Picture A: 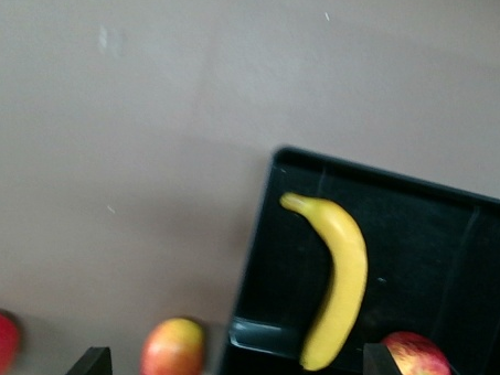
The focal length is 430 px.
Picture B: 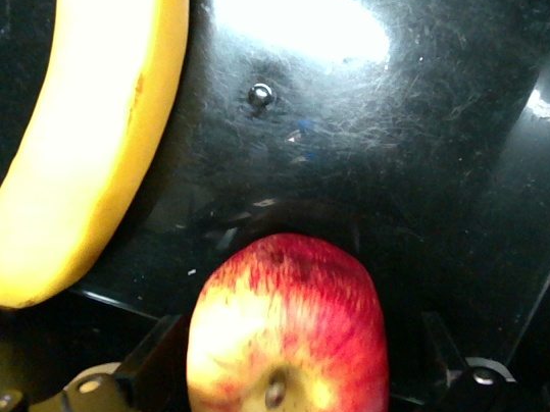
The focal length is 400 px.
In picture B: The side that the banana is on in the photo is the left.
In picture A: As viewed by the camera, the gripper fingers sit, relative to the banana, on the left.
